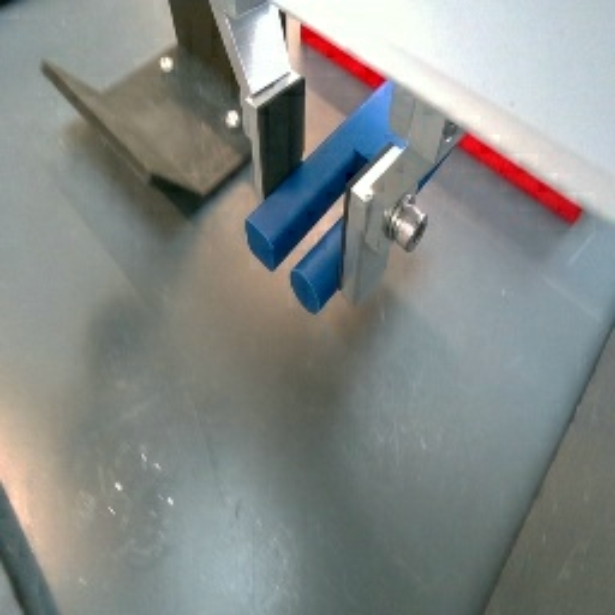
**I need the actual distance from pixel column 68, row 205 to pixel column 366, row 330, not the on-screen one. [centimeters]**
The real-world distance between pixel column 68, row 205 and pixel column 366, row 330 is approximately 19 cm.

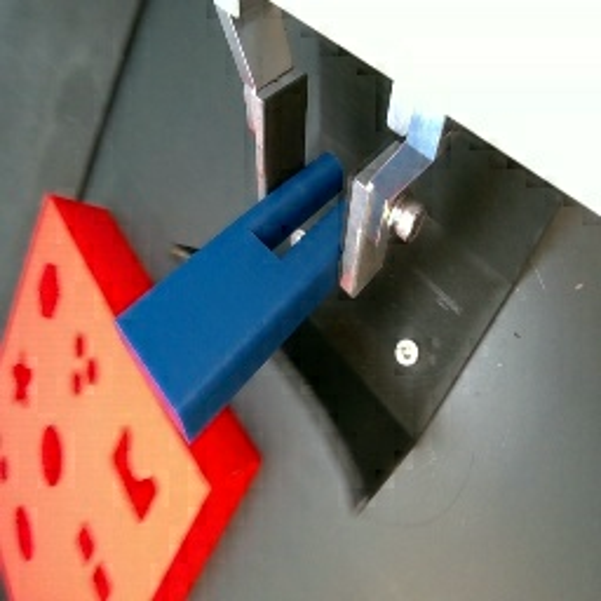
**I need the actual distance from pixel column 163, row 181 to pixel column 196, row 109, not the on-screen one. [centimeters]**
The real-world distance between pixel column 163, row 181 and pixel column 196, row 109 is approximately 5 cm.

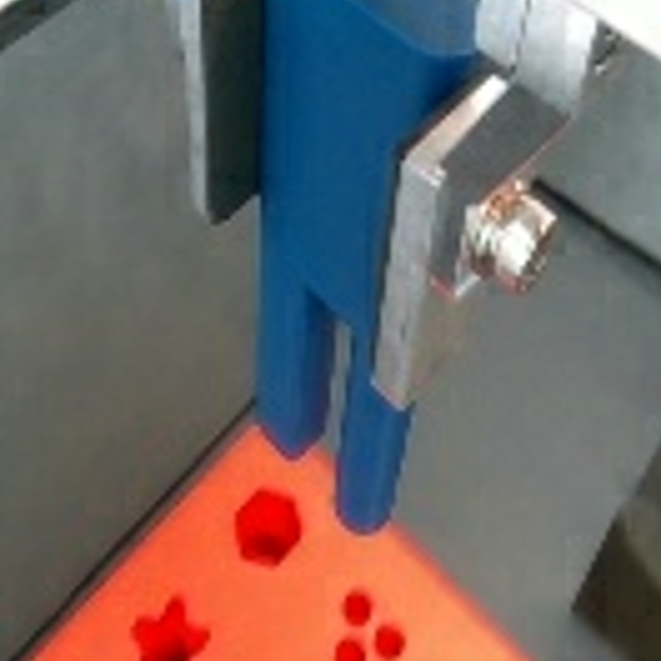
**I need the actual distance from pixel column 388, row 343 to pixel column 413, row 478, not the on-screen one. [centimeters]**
The real-world distance between pixel column 388, row 343 and pixel column 413, row 478 is approximately 36 cm.

